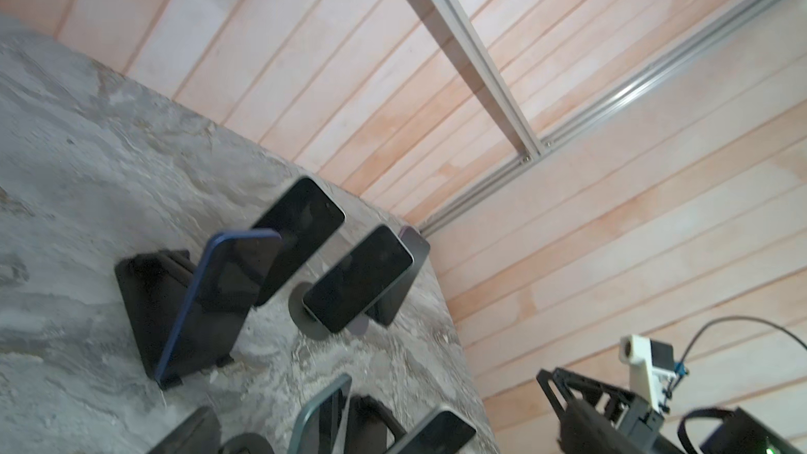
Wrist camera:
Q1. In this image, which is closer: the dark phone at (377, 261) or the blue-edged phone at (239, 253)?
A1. blue-edged phone

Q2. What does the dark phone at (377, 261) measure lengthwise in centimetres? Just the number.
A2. 14.5

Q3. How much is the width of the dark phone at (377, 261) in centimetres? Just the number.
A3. 7.0

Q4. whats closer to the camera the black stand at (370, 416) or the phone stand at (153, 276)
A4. phone stand

